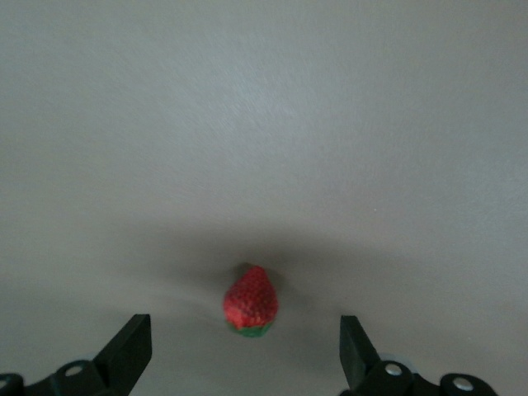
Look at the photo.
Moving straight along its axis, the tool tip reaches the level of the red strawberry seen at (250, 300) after 1.1 centimeters.
